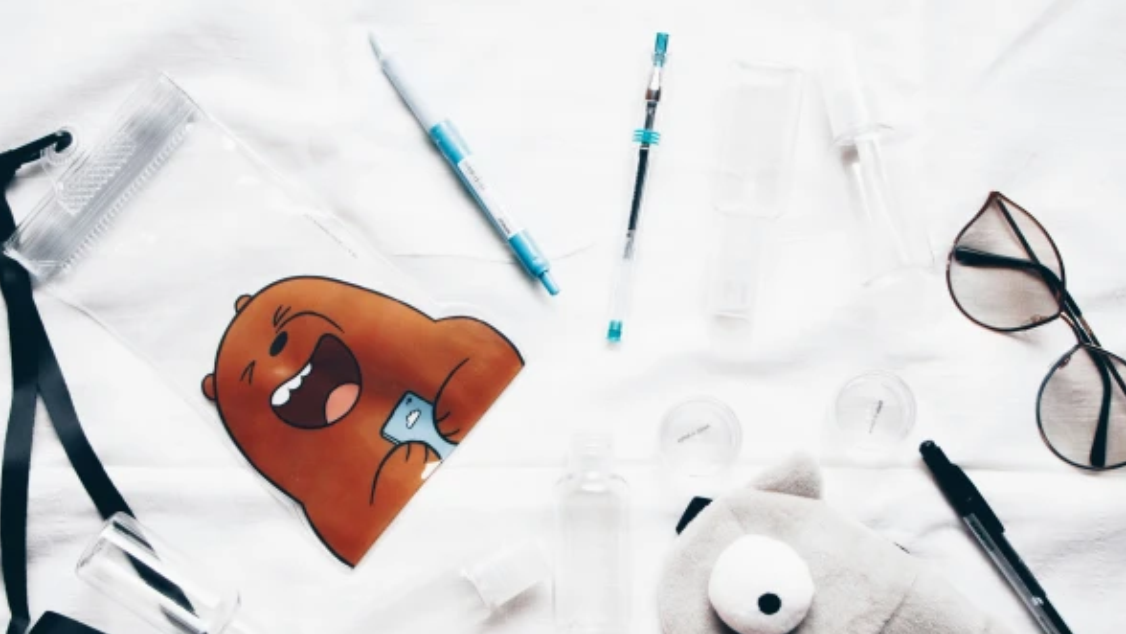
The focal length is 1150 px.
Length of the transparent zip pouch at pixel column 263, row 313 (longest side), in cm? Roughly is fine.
Approx. 22 cm
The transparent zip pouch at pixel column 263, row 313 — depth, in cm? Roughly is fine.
Approx. 52 cm
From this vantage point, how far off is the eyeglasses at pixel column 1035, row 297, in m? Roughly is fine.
Approx. 0.53 m
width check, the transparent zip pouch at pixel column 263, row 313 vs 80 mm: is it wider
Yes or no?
Yes
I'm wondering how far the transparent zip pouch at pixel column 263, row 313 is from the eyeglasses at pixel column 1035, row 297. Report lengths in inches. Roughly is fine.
Approx. 14 in
